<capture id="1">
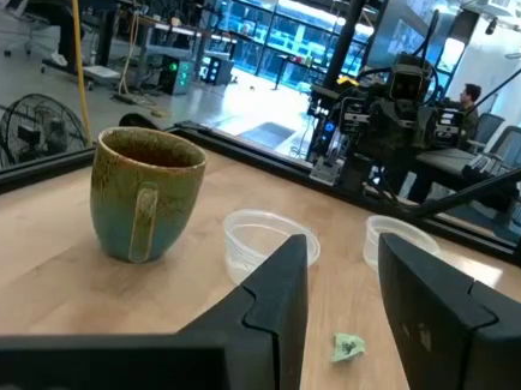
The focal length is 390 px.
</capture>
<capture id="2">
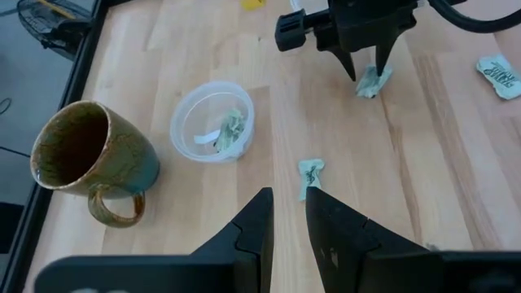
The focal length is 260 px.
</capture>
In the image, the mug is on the left.
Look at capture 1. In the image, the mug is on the left.
